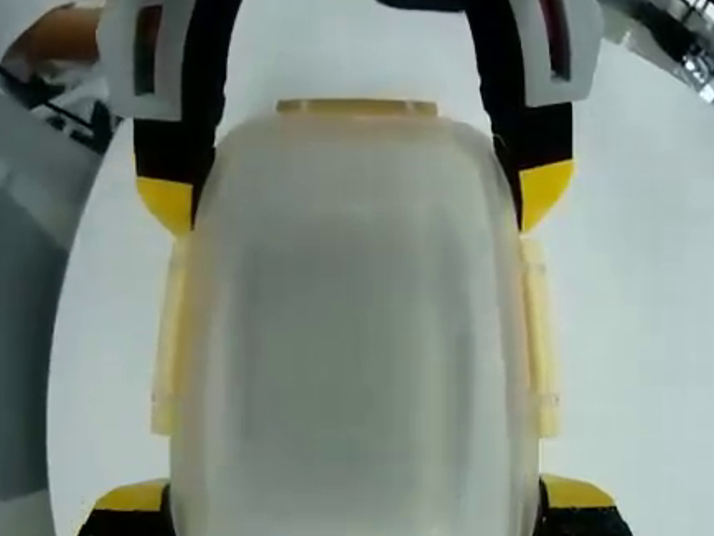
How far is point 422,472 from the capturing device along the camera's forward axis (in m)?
0.100

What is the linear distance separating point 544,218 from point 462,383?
0.138 m

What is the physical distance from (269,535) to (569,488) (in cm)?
10.1

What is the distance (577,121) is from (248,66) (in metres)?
0.281

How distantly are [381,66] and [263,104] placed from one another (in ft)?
0.324

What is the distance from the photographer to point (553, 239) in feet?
0.625

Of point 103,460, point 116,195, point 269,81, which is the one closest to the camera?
point 103,460

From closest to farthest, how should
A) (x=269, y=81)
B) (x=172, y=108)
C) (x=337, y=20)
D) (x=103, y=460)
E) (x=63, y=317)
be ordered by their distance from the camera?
(x=172, y=108) → (x=103, y=460) → (x=63, y=317) → (x=269, y=81) → (x=337, y=20)

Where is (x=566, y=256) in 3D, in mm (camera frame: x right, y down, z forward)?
(127, -11, 186)

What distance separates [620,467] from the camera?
0.137m

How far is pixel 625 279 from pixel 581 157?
0.100 m

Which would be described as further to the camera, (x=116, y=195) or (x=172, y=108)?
(x=116, y=195)

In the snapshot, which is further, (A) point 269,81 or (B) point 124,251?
(A) point 269,81

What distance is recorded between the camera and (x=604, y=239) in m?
0.193

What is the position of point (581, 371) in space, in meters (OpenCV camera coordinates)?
(0.126, 0.053, 0.160)

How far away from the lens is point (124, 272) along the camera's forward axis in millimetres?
177

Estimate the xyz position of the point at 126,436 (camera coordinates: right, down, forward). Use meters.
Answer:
(-0.125, 0.086, 0.141)

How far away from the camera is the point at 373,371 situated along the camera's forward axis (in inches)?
4.51

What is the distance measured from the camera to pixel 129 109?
77 millimetres

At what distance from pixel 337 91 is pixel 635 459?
0.318m

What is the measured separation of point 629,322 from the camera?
172 millimetres

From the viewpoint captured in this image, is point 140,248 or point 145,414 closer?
point 145,414

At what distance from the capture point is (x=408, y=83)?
0.787ft
